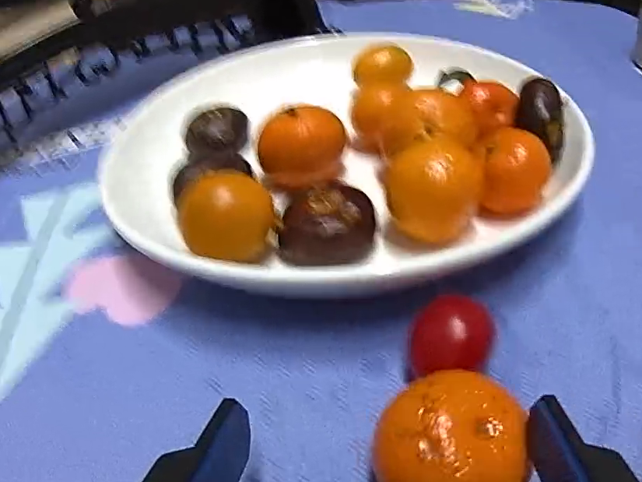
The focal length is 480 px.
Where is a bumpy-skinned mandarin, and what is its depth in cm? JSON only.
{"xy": [452, 448], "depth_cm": 11.2}
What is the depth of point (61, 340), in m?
0.174
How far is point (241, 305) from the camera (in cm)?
18.8
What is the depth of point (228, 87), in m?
0.291
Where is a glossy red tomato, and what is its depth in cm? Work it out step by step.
Pixel: (450, 336)
Endpoints: (408, 339), (494, 328)
Apparent span = √((494 - 408)² + (339 - 328)²) = 87 px
Actual span ≈ 2.8 cm
Distance = focal length × actual span / apparent span = 480 × 2.8 / 87 = 15.4 cm
